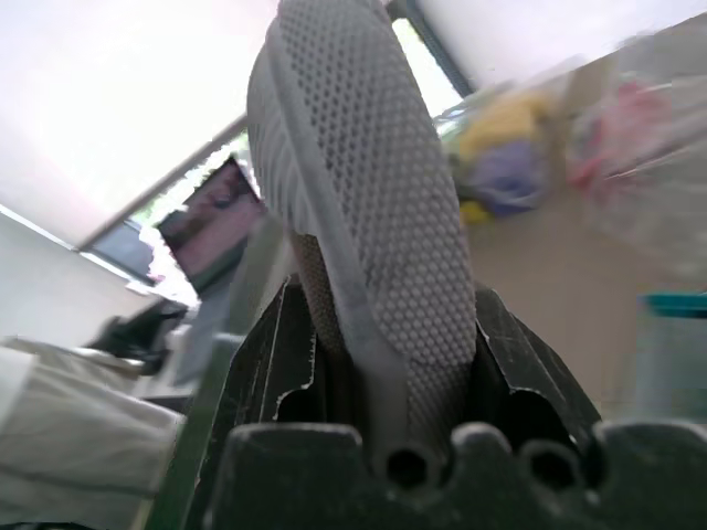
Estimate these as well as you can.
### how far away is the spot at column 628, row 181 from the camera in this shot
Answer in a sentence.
It's roughly 30.4 cm from the lens.

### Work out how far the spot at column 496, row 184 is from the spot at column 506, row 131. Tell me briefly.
Close to 6.0 cm.

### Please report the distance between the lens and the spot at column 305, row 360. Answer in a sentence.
The camera is 6.1 cm from the spot at column 305, row 360.

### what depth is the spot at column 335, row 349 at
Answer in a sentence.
The camera is 6.6 cm from the spot at column 335, row 349.

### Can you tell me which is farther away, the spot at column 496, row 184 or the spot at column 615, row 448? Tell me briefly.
Probably the spot at column 496, row 184.

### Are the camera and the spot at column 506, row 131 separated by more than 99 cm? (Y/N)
N

